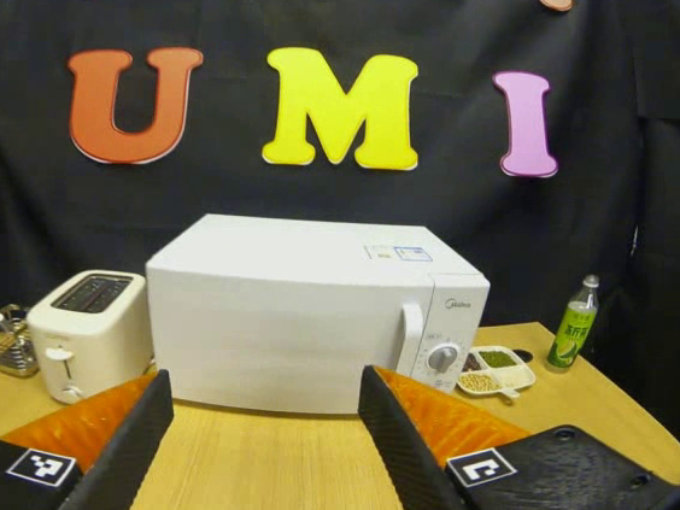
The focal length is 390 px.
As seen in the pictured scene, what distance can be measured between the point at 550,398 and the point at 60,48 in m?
1.282

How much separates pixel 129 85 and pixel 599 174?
1.221 metres

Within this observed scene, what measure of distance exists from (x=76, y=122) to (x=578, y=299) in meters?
1.091

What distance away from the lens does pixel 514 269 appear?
0.924 m

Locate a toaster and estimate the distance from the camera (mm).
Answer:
[91,333], 389 mm

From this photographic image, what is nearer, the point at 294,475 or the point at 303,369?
the point at 294,475

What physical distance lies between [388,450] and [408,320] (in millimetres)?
317

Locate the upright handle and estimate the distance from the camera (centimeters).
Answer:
(409, 339), 43.0 centimeters

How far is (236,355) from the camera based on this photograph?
1.470ft

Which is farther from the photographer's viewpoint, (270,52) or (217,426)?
(270,52)

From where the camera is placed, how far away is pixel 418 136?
0.829 metres

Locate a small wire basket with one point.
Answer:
(12, 341)

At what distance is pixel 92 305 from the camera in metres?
0.436

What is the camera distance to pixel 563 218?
0.901 meters

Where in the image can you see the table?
[255,508]

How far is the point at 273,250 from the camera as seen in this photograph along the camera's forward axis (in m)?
0.504

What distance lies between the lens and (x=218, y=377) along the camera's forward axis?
46.0cm

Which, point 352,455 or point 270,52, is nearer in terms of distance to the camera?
point 352,455

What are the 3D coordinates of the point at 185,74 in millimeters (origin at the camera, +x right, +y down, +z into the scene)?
(-325, -442, 698)

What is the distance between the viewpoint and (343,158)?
2.691 ft

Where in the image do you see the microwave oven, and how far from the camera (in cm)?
[291, 314], 43.1 cm

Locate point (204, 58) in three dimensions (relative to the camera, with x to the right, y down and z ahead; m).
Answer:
(-0.283, -0.485, 0.699)
